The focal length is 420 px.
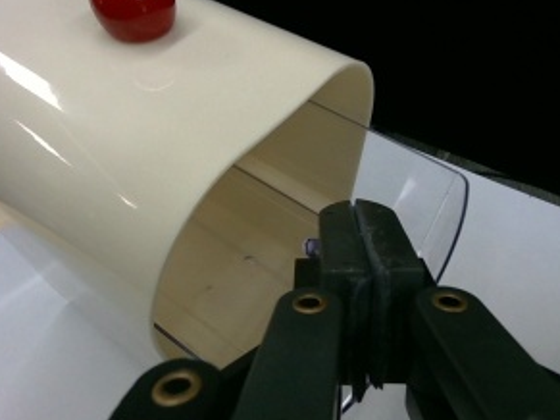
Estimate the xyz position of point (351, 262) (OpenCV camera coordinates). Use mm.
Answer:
(15, 11, 85)

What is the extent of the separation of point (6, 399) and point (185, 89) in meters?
0.261

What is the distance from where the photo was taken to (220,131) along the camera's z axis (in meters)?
0.116

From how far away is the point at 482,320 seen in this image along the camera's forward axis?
6.5 cm

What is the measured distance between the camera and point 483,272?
327 millimetres

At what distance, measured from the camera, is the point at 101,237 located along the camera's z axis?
0.123 metres

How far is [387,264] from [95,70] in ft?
0.352

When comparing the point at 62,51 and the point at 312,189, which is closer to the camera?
the point at 62,51

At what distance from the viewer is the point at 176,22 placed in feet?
0.480

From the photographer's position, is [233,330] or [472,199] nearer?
[233,330]

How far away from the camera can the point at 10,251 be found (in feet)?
1.138

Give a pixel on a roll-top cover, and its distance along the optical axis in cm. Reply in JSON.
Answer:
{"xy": [106, 149], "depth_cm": 12.2}

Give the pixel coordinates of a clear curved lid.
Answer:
(422, 189)

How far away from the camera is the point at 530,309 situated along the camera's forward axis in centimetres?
30.7

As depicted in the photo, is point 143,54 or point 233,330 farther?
point 233,330

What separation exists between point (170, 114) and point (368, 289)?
2.98 inches

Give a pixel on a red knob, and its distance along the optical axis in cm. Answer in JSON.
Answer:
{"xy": [131, 4], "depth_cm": 12.8}

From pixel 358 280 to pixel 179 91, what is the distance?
3.16 inches

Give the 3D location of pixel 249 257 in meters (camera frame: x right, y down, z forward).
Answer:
(-0.022, 0.035, 0.314)

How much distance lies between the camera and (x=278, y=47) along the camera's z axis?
0.141 metres
